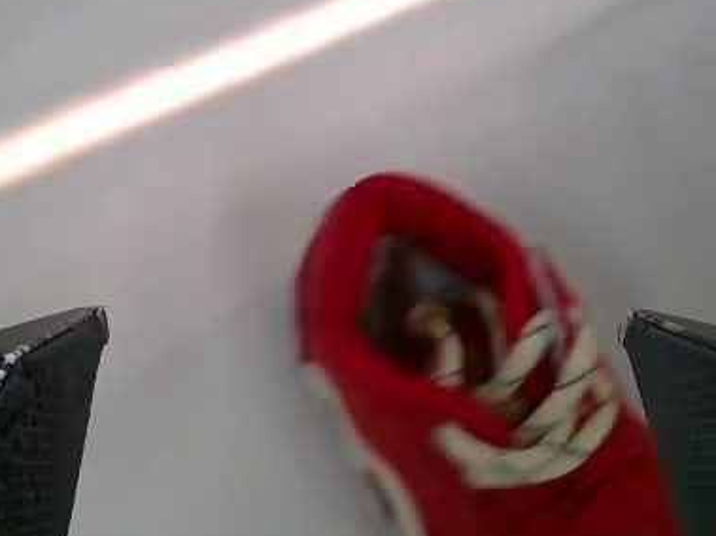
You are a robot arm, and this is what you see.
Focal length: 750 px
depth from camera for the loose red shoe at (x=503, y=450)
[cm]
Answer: Approximately 16.4 cm
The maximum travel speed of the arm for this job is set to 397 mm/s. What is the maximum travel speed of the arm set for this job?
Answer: The maximum travel speed of the arm is set to 397 mm/s.
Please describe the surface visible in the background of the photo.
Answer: The background is a plain, pale grey surface crossed by a bright streak of light.
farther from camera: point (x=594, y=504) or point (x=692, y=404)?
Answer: Point (x=594, y=504)
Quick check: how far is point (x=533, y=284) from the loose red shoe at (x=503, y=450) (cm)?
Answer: Approximately 3.8 cm
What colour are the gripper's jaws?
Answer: The gripper's jaws are black or dark grey.
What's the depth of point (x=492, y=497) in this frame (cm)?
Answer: Approximately 16.9 cm
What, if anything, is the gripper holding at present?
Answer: The gripper does not appear to be holding anything, as its jaws are open.
